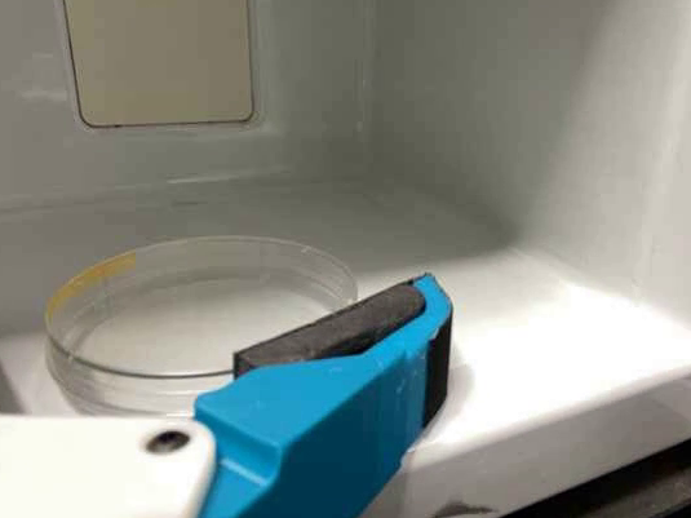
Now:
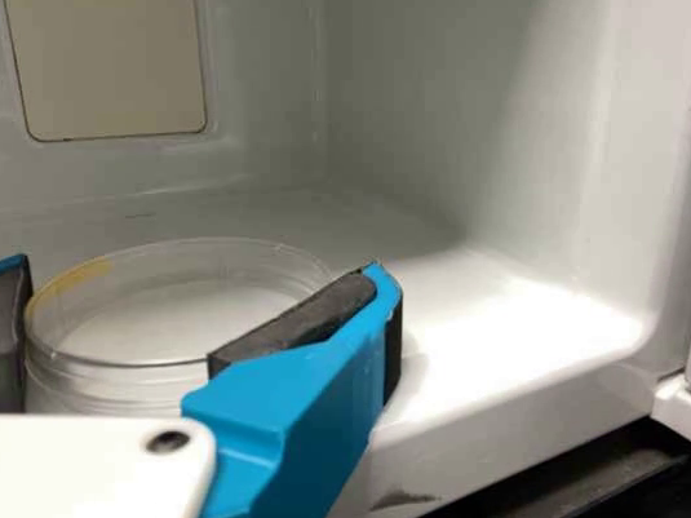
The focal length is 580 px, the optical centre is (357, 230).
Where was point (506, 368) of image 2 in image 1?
[566, 381]
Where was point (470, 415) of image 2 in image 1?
[529, 428]
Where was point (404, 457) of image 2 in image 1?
[462, 469]
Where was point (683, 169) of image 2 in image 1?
out of view
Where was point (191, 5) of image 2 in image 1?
out of view
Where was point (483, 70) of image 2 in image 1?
[545, 69]
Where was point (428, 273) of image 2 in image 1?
[478, 275]
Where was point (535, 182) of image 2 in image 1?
[596, 188]
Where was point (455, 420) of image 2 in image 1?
[514, 433]
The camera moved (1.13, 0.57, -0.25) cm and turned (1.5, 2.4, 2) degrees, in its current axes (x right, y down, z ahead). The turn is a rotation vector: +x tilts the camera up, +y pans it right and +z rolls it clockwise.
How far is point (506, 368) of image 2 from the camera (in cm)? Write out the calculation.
Same point in image 1: (566, 381)
Lens distortion: small
Corrected for the turn = (566, 381) rotated by (-1.5, -2.4, -2) degrees = (546, 388)
Parallax in x = 546 - 506 = 40 px
Pixels from centre = 546 - 357 = 189 px
Depth = (focal length × move right - pixels from centre × move ahead) / parallax = (580 × 1.13 - 189 × (-0.25)) / 40 = (655.4 - (-47.25)) / 40 = 702.65 / 40 = 17.6 cm
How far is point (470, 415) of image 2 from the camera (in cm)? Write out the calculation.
Same point in image 1: (529, 428)
Lens distortion: small
Corrected for the turn = (529, 428) rotated by (-1.5, -2.4, -2) degrees = (511, 437)
Parallax in x = 511 - 470 = 41 px
Pixels from centre = 511 - 357 = 154 px
Depth = (focal length × move right - pixels from centre × move ahead) / parallax = (580 × 1.13 - 154 × (-0.25)) / 41 = (655.4 - (-38.5)) / 41 = 693.9 / 41 = 16.9 cm
